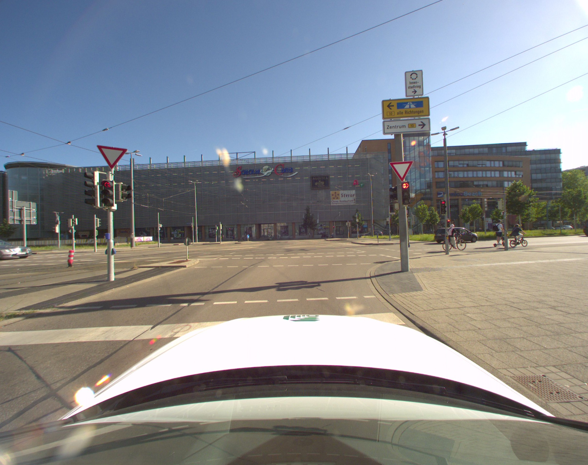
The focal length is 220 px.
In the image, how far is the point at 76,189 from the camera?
67.6m

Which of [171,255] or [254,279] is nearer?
[254,279]

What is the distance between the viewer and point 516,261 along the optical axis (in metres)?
8.62

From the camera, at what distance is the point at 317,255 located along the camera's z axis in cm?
1399

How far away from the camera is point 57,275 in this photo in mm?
8327

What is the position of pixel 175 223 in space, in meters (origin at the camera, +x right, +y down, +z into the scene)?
(-36.13, -2.35, 64.91)

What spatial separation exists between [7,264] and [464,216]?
7518cm

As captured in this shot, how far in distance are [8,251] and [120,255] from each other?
22.6ft

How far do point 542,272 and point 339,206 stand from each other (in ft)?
185

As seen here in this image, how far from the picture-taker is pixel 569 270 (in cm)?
657

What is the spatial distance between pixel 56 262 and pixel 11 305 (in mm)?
12770

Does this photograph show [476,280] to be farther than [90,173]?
No

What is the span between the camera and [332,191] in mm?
62188

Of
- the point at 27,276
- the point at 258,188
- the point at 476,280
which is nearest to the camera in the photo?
the point at 476,280

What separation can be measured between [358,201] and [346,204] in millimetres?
3631

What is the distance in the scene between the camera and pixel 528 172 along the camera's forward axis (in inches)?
2760

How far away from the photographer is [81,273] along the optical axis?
29.3ft

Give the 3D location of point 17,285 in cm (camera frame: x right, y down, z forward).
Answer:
(-844, 162, 662)

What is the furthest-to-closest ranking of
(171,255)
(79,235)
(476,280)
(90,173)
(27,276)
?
(79,235) → (171,255) → (27,276) → (90,173) → (476,280)

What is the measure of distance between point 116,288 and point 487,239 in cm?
3061

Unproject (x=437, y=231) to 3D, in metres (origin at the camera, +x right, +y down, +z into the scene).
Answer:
(13.68, 0.05, 21.59)

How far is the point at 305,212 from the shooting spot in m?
62.5

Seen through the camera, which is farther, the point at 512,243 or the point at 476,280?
the point at 512,243
